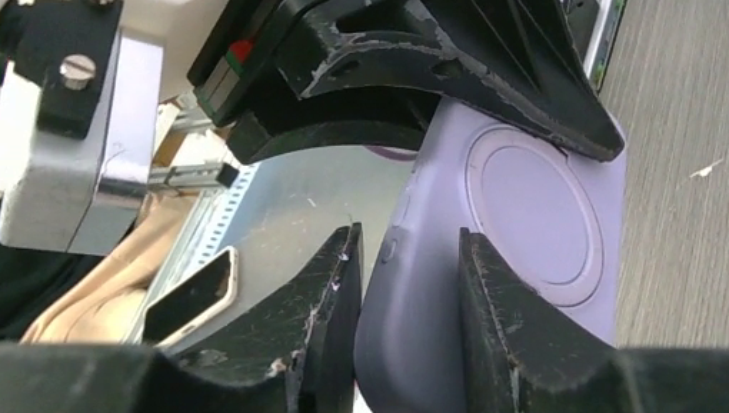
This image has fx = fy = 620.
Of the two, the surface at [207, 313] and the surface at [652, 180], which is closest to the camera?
The surface at [652, 180] is closer.
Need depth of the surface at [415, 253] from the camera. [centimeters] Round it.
The depth is 14 centimeters.
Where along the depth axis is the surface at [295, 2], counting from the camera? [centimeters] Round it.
Maybe 13 centimeters.
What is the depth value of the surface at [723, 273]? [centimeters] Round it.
Maybe 37 centimeters.
